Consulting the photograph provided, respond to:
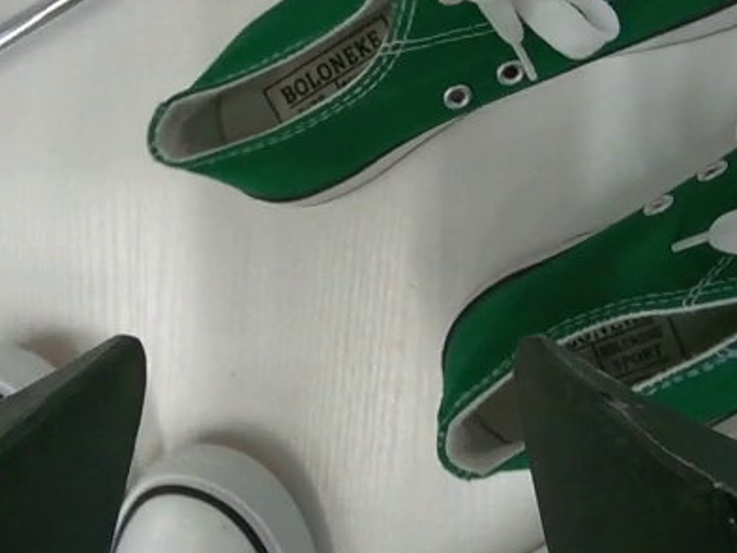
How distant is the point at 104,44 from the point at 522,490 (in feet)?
0.787

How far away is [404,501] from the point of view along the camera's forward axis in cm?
28.5

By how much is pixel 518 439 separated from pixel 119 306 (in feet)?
0.585

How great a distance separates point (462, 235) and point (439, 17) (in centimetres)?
9.2

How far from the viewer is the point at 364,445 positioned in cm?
28.6

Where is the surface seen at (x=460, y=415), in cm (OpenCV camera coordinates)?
(2.5, 3.7, 20.0)

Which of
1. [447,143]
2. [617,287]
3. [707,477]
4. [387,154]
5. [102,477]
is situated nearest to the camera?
[707,477]

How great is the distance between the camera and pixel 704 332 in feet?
0.661

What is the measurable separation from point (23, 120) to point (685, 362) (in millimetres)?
271

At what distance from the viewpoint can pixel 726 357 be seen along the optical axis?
194mm

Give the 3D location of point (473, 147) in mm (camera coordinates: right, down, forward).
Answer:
(38, -47, 264)

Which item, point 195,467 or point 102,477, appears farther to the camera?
point 195,467

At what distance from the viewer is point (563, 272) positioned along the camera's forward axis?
22.2 centimetres

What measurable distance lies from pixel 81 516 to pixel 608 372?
0.149 metres

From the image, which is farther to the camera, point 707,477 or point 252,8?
point 252,8

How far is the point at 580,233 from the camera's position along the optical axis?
0.850 feet

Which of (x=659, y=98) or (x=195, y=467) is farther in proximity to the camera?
(x=195, y=467)

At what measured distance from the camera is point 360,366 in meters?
0.283

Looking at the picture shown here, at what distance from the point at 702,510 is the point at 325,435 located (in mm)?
222

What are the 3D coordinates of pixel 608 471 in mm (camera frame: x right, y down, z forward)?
(33, 26, 102)

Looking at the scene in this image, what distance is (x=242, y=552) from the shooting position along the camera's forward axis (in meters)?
0.268

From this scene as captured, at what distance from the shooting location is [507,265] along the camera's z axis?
26.6cm

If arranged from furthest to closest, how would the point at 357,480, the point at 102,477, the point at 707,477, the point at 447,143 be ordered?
the point at 357,480
the point at 447,143
the point at 102,477
the point at 707,477
